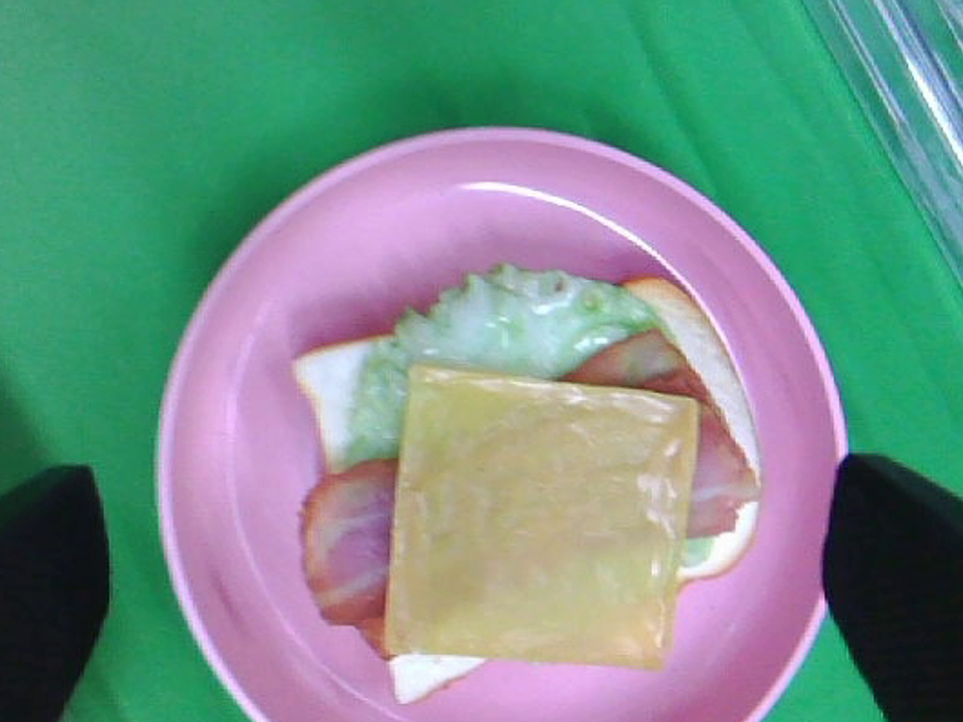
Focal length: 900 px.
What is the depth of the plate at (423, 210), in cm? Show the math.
Physical size: about 20.8 cm
Edge pixels: (159, 446), (845, 446)
Size in pixels = 845 - 159 = 686 px
Distance from the camera = focal length * physical size / size in pixels = 900 * 20.8 / 686 = 27.3 cm
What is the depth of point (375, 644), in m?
0.259
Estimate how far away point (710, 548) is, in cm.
28.2
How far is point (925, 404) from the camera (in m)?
0.320
